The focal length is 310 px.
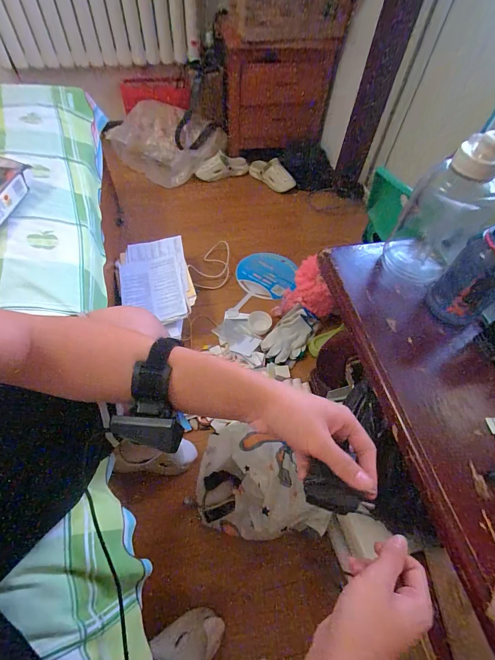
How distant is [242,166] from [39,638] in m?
1.766

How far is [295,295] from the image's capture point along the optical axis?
1133mm

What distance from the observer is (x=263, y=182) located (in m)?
1.658

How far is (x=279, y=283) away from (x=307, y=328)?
277 mm

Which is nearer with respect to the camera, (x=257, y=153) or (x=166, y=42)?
(x=166, y=42)

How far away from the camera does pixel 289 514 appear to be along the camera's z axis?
2.250ft

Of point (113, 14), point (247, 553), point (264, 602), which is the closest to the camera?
point (264, 602)

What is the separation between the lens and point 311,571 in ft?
2.249

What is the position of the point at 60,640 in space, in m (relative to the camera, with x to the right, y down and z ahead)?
(-0.234, 0.387, 0.342)

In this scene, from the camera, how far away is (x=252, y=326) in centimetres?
114.5

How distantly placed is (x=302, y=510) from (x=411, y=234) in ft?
2.144

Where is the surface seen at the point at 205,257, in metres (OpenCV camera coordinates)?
(-0.176, -0.285, 1.297)

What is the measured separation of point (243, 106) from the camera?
150.7 cm

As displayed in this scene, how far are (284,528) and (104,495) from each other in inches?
16.48

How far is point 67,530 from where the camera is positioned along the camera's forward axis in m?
0.412

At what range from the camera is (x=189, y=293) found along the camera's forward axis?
3.529ft

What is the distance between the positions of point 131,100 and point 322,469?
1825mm

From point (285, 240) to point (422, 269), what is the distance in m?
1.057

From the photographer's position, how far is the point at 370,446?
303 millimetres

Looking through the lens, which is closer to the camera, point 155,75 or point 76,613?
point 76,613

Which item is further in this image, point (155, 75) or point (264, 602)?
point (155, 75)

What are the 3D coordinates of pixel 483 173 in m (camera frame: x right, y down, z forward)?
(0.339, -0.221, 0.487)

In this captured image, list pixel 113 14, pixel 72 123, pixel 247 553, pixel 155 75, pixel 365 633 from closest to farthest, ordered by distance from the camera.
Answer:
pixel 365 633 < pixel 247 553 < pixel 72 123 < pixel 113 14 < pixel 155 75
